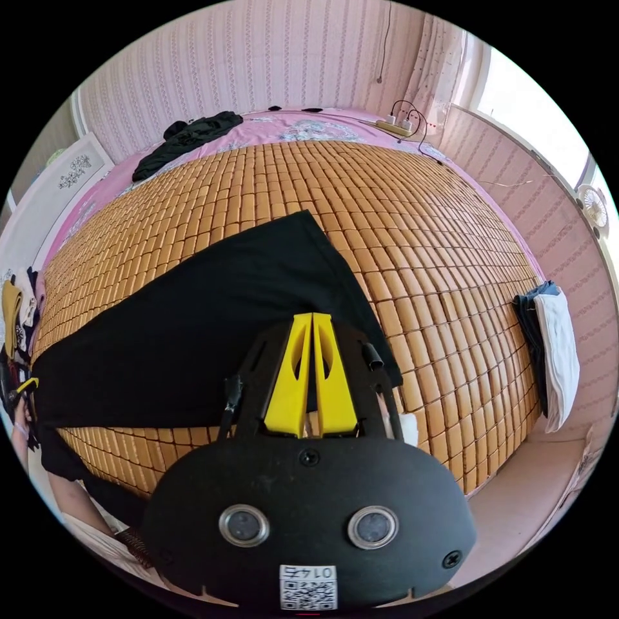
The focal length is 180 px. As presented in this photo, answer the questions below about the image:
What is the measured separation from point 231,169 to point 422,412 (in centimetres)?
52.7

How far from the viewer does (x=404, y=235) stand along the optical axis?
0.753 ft

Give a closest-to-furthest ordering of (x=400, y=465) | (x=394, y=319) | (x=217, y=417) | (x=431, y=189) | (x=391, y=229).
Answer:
(x=400, y=465) → (x=217, y=417) → (x=394, y=319) → (x=391, y=229) → (x=431, y=189)

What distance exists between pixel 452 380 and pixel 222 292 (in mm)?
269

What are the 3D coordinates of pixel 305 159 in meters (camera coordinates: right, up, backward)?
(-0.011, 0.355, -0.320)

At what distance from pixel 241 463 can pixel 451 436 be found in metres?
0.213

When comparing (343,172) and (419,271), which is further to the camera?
(343,172)

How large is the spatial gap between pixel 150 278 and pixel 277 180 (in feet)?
0.884

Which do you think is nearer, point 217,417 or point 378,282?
point 217,417

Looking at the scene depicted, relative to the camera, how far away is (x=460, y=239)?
0.240m

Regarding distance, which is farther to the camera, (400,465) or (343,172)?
(343,172)

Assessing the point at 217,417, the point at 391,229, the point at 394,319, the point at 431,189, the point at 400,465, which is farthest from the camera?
the point at 431,189

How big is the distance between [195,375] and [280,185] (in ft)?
1.051

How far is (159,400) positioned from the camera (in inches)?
5.25

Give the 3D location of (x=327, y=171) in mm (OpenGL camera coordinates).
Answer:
(34, 290, -294)

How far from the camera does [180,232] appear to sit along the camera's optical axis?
0.742 feet

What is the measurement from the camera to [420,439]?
0.133 m

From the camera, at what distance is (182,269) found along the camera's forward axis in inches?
7.47

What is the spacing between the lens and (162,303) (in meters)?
0.172

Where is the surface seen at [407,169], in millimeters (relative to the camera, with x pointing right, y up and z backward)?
(250, 375, -334)

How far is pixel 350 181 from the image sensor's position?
28.1cm

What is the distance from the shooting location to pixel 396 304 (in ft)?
0.603

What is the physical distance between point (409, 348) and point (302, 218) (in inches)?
8.24
